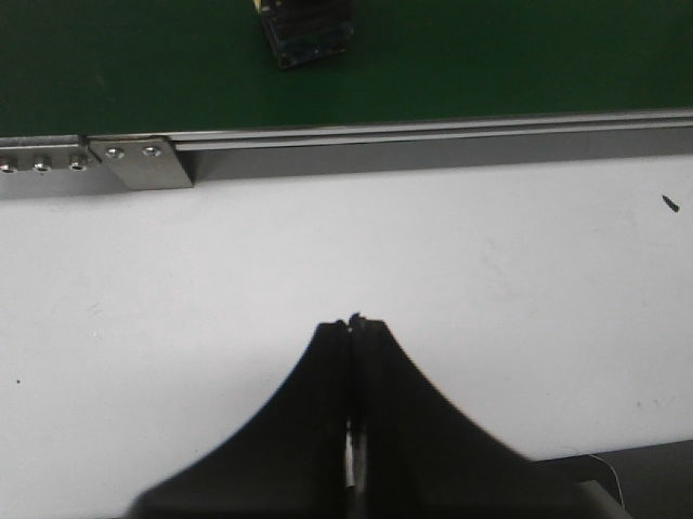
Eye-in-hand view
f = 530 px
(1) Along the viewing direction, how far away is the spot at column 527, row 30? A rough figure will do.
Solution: 26 cm.
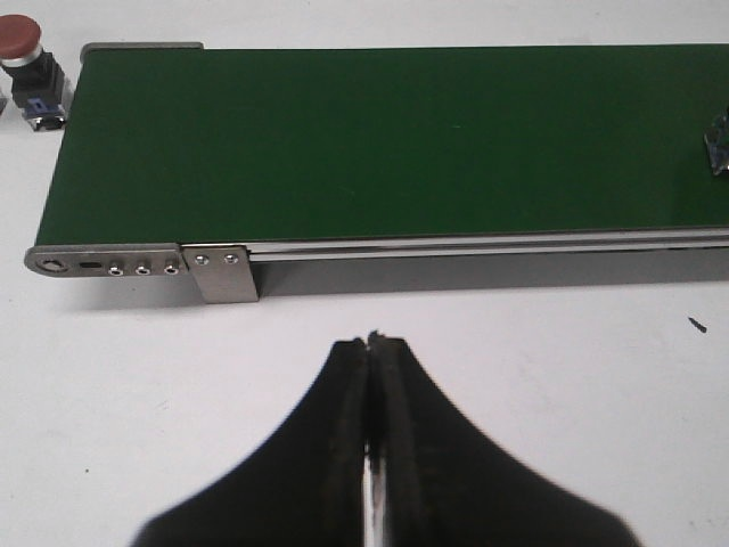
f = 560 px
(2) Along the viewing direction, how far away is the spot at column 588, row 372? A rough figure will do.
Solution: 35 cm.
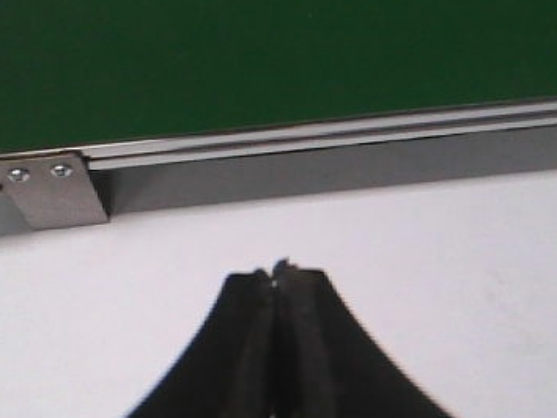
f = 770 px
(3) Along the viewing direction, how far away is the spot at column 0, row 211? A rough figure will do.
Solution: 35 cm.
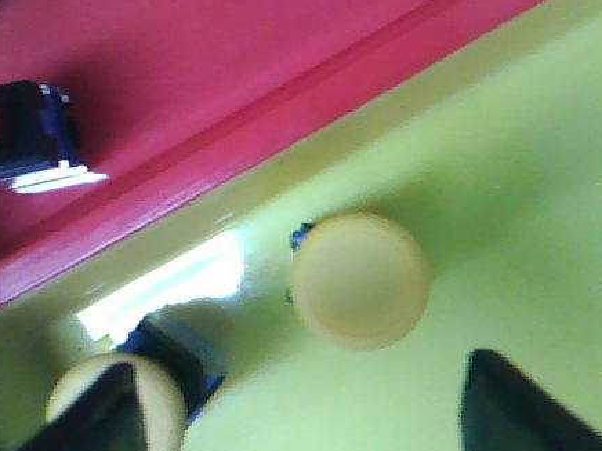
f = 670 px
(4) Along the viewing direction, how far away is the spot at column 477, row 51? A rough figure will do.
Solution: 24 cm.
